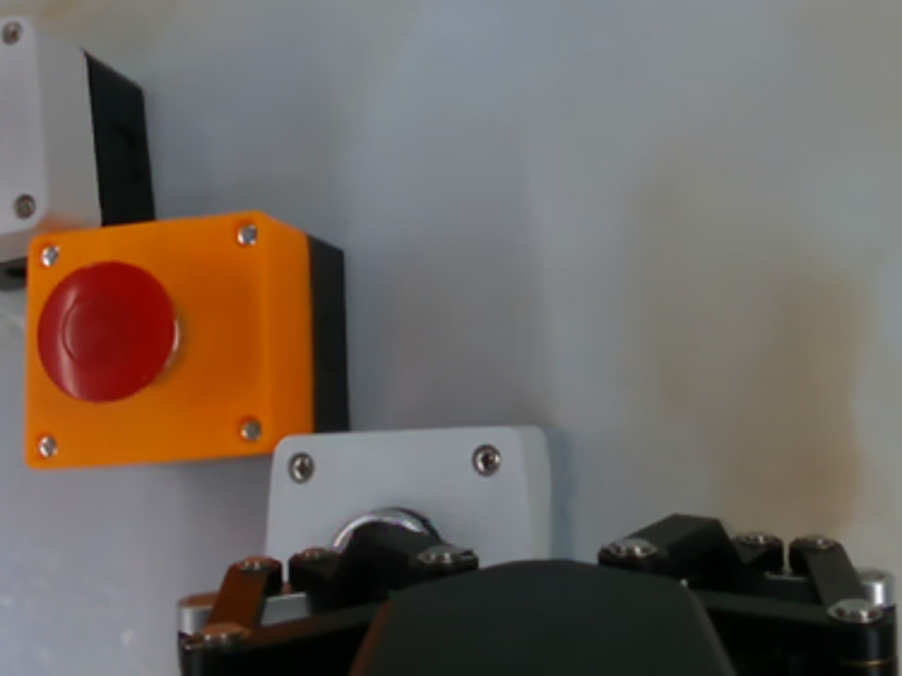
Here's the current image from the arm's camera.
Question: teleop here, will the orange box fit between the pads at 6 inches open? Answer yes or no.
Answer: yes

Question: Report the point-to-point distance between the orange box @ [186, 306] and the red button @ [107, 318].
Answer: roughly 1 inch

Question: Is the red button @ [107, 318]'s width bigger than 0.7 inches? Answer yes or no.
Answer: yes

